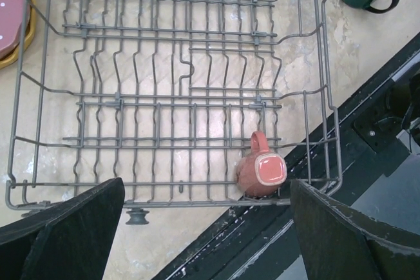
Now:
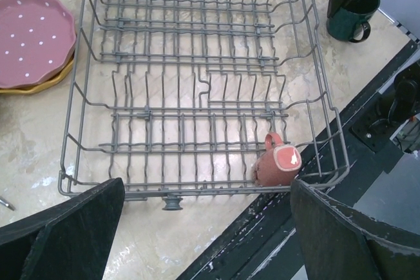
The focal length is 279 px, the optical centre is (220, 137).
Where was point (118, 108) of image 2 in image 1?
[85, 94]
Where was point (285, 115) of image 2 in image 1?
[278, 106]
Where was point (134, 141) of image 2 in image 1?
[103, 134]
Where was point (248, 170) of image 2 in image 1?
[231, 169]
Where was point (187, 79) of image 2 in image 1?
[167, 59]
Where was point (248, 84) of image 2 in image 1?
[238, 67]
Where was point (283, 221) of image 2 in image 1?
[265, 226]
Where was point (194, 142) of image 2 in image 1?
[171, 136]
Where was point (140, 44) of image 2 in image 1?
[111, 14]
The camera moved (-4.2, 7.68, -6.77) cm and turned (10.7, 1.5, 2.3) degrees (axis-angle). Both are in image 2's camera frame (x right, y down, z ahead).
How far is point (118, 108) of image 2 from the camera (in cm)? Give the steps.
In image 1: (85, 94)
Lens distortion: small
Without the rotation = (85, 94) rotated by (-10.7, -1.5, -2.3) degrees = (77, 152)
Parallax in y = 152 - 108 = 44 px
Pixels from centre = 152 - 137 = 15 px
Depth = (focal length × move down - pixels from centre × move ahead) / parallax = (279 × 7.68 - 15 × (-6.77)) / 44 = (2142.72 - (-101.55)) / 44 = 2244.27 / 44 = 51.0 cm
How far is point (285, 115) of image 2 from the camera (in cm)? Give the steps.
In image 1: (278, 106)
Lens distortion: small
Without the rotation = (278, 106) rotated by (-10.7, -1.5, -2.3) degrees = (270, 156)
Parallax in y = 156 - 115 = 41 px
Pixels from centre = 156 - 137 = 19 px
Depth = (focal length × move down - pixels from centre × move ahead) / parallax = (279 × 7.68 - 19 × (-6.77)) / 41 = (2142.72 - (-128.63)) / 41 = 2271.35 / 41 = 55.4 cm
